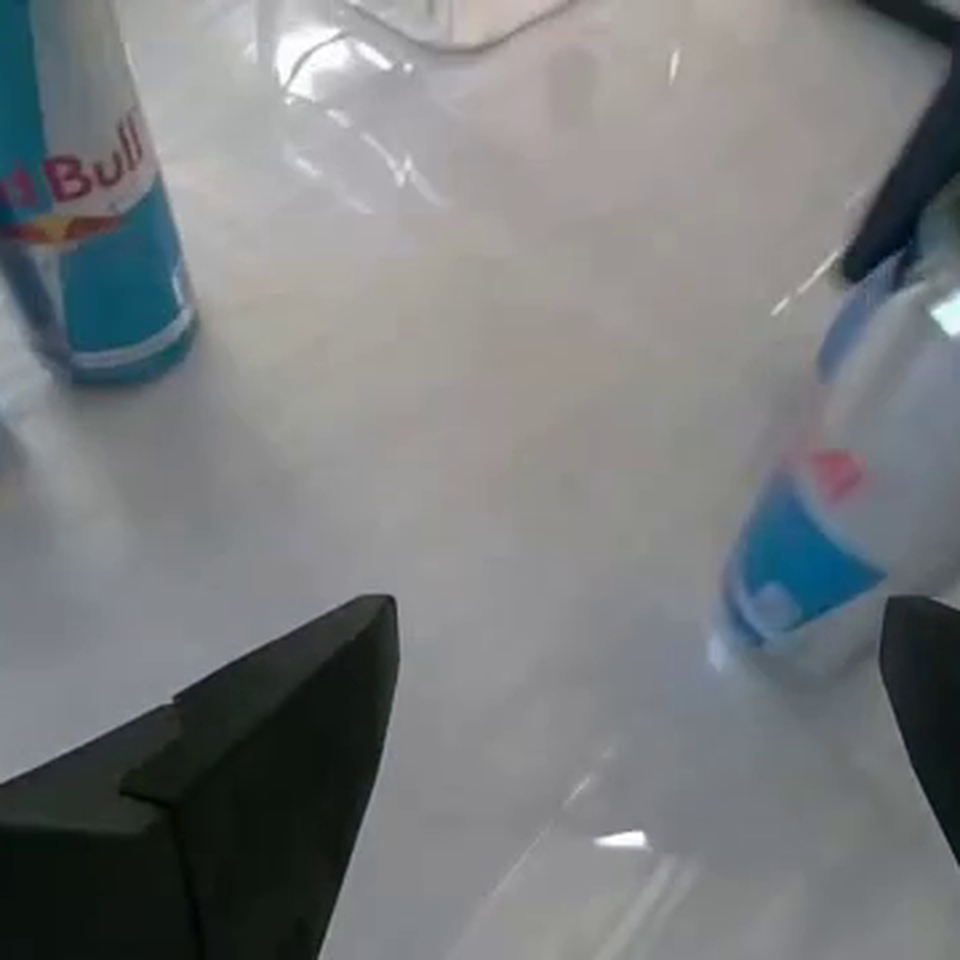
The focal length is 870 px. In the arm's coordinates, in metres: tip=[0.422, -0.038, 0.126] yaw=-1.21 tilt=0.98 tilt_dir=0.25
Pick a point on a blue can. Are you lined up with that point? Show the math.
Blue can: at (1, 68)
Where the gripper would land, going straight down: (534, 869)
Error right in the picture ≈ -0.132 m
Error up in the picture ≈ 0.133 m
Picture right, in the arm's axes = (cos(yaw), sin(yaw)) = (cos(-1.21), sin(-1.21)) = (0.353, -0.936)
Picture up, in the arm's axes = (-sin(yaw), cos(yaw)) = (0.936, 0.353)
Move = error right × picture right + error up × picture up = -0.132 × (0.353, -0.936) + 0.133 × (0.936, 0.353) = (0.078, 0.171) m
New position = tip + move = (0.422, -0.038) + (0.078, 0.171) = (0.500, 0.133) m
Distance to move = √(0.078² + 0.171²) = 0.188 m
Lined up (within 0.02 m)? 0.188 ≥ 0.02, so no
